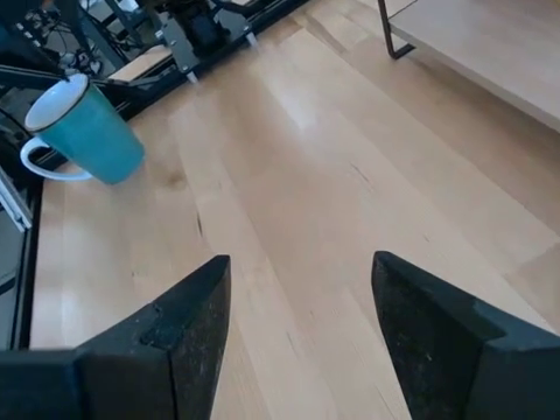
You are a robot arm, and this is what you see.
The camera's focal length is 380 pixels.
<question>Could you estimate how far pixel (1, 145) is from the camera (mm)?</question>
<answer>About 550 mm from the camera.</answer>
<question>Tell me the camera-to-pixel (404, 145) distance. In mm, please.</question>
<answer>It's roughly 355 mm from the lens.</answer>
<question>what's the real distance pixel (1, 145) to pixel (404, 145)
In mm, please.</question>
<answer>approx 566 mm</answer>
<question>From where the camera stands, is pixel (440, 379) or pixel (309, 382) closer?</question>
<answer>Looks like pixel (440, 379).</answer>
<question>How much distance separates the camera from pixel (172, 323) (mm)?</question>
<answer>Somewhere near 65 mm.</answer>
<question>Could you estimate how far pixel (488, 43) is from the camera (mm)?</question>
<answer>That's 329 mm.</answer>
